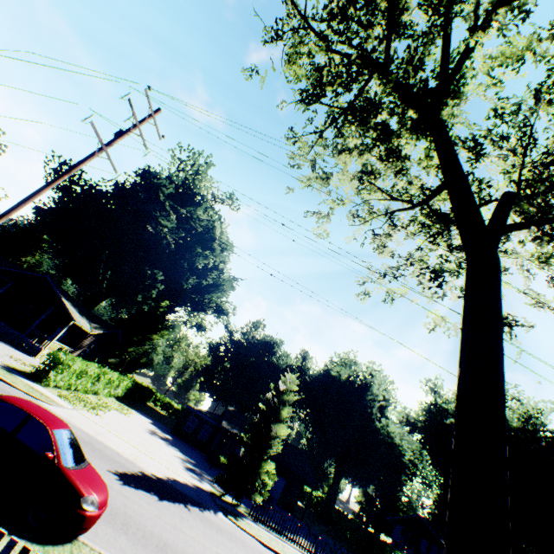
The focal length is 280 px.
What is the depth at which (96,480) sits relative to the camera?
7160 millimetres

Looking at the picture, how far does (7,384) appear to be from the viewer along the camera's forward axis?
14273 millimetres

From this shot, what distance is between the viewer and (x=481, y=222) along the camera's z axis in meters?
5.48

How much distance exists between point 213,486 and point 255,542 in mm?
7240

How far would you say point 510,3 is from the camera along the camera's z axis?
20.0 ft

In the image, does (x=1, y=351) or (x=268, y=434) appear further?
(x=1, y=351)

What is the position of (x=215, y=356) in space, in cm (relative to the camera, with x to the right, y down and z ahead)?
(-1281, 1662, 5812)

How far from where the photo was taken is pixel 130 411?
1170 inches

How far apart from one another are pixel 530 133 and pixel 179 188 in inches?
1400

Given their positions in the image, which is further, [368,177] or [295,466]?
[295,466]

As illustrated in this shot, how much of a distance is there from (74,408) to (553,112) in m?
26.0

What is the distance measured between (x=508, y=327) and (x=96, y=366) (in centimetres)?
2906

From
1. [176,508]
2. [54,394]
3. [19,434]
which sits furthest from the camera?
[54,394]

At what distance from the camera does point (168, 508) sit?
11.4 m

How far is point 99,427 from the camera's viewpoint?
16656 millimetres

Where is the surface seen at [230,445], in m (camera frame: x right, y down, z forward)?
(-4.89, 17.78, 29.25)

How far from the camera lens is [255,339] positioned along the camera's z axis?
182ft

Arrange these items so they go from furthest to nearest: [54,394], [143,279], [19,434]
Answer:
[143,279] → [54,394] → [19,434]

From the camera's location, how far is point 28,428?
673 centimetres

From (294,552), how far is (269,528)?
2.21m

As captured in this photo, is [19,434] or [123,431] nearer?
[19,434]

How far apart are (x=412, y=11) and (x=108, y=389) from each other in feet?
118

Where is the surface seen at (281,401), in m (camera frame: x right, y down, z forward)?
(0.36, 9.28, 20.70)
